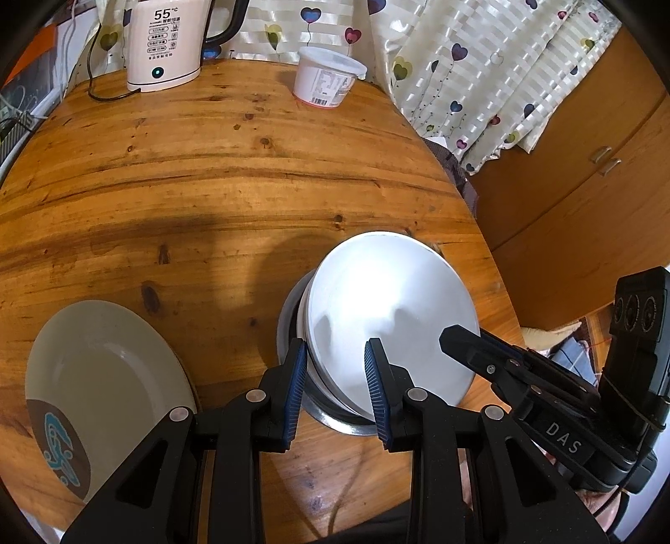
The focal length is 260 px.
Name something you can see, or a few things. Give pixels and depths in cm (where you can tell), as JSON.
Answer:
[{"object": "table", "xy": [210, 188], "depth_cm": 22.2}, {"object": "white bowl", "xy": [390, 301], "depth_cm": 17.3}, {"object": "steel bowl", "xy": [287, 322], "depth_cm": 15.8}, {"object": "tub", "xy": [325, 80], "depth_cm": 30.7}, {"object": "patterned plate", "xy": [105, 368]}]

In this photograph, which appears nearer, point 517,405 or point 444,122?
point 517,405

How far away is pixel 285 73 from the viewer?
0.396 metres

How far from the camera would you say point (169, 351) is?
12.9 centimetres

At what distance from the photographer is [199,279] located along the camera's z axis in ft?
0.609

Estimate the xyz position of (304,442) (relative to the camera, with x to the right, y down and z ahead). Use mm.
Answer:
(-21, 120, 162)

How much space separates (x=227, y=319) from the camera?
0.597 feet

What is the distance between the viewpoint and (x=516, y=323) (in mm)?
313

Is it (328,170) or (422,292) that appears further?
(328,170)

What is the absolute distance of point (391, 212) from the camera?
29.9cm

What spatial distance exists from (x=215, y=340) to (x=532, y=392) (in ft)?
0.646

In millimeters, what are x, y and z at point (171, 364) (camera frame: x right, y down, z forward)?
(-97, 51, 127)

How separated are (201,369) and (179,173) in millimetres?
195

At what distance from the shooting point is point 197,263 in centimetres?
19.0

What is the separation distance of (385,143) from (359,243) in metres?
0.313

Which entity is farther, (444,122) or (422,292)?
(444,122)

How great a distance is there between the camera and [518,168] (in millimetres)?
729

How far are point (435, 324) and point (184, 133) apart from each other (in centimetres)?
33.8
